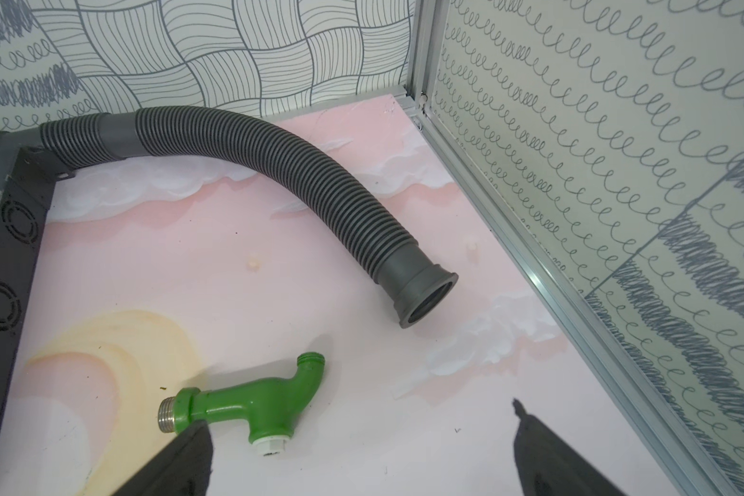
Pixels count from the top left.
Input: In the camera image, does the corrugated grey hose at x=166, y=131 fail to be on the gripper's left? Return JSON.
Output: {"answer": "no"}
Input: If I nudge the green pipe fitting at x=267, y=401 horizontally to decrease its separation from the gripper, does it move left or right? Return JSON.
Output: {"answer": "right"}
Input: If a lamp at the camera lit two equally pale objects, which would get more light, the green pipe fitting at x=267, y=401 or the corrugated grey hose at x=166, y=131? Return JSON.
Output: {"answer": "the green pipe fitting"}
